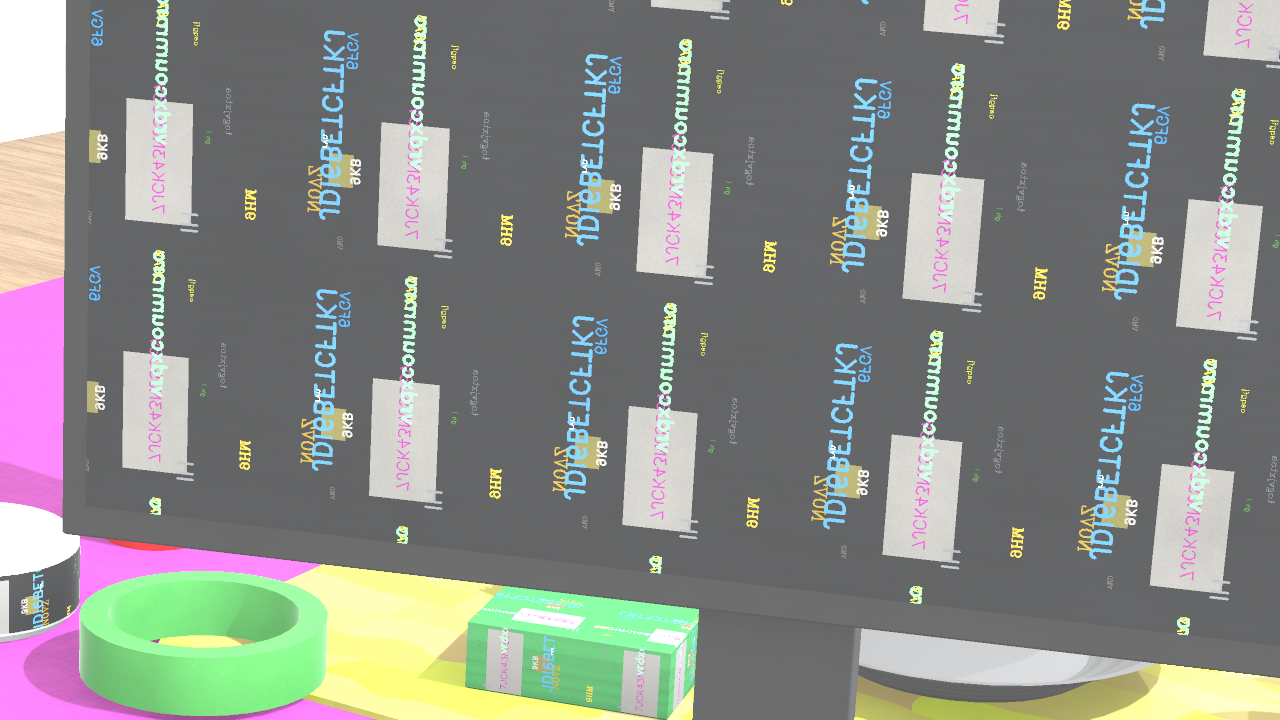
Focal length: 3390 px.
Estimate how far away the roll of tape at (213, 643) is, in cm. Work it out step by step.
True size ≈ 9.6 cm
Edge pixels: (79, 643), (326, 643)
Apparent size = 326 − 79 = 247 px
Distance = focal length × true size / apparent size = 3390 × 9.6 / 247 = 131.8 cm
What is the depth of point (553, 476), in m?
1.177
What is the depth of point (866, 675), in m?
1.373
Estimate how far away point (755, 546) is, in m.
1.170
